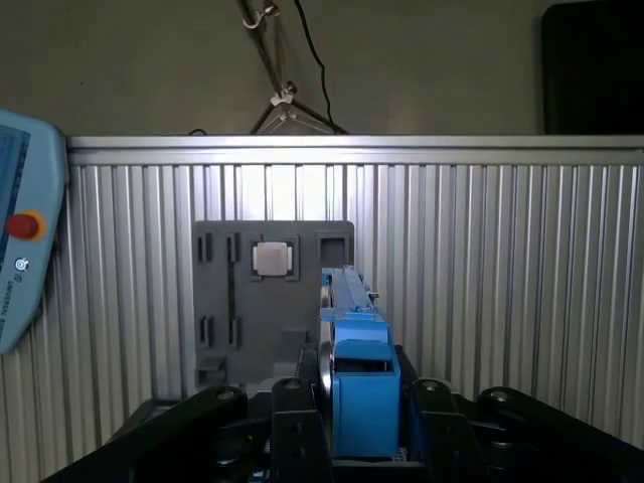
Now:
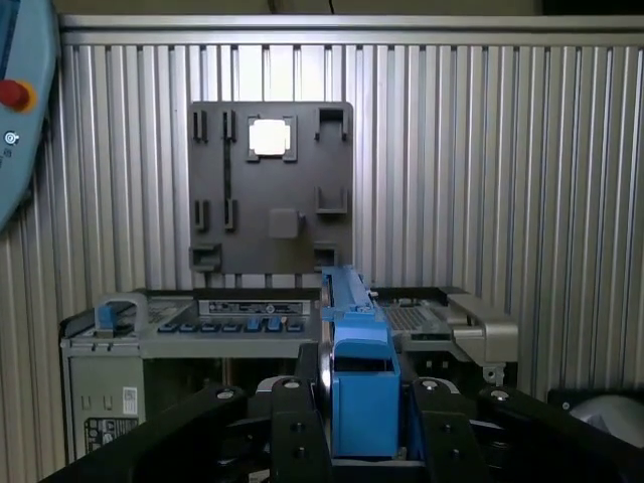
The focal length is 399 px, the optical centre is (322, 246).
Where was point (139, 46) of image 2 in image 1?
[144, 166]
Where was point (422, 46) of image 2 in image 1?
[421, 166]
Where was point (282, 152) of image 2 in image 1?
[284, 273]
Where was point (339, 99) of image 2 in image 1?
[340, 218]
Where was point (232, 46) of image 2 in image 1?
[236, 166]
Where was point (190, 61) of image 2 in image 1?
[194, 181]
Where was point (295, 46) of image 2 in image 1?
[297, 166]
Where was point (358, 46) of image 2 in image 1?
[359, 166]
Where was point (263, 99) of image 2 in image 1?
[265, 218]
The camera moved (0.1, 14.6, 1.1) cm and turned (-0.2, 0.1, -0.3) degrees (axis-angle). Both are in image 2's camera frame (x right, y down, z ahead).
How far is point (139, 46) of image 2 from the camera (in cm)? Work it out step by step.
Same point in image 1: (144, 166)
Lens distortion: small
With the camera's turn undone = (144, 166) rotated by (0.2, -0.1, 0.3) degrees = (143, 164)
Parallax in y = 164 - 46 = 118 px
Pixels from centre = 164 - 246 = -82 px
Depth = (focal length × move down - pixels from centre × move ahead) / parallax = (399 × 14.6 - (-82) × 1.1) / 118 = (5825.4 - (-90.2)) / 118 = 5915.6 / 118 = 50.1 cm
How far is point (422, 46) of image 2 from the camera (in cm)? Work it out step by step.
Same point in image 1: (421, 166)
Lens distortion: small
With the camera's turn undone = (421, 166) rotated by (0.2, -0.1, 0.3) degrees = (421, 165)
Parallax in y = 165 - 46 = 119 px
Pixels from centre = 165 - 246 = -81 px
Depth = (focal length × move down - pixels from centre × move ahead) / parallax = (399 × 14.6 - (-81) × 1.1) / 119 = (5825.4 - (-89.1)) / 119 = 5914.5 / 119 = 49.7 cm
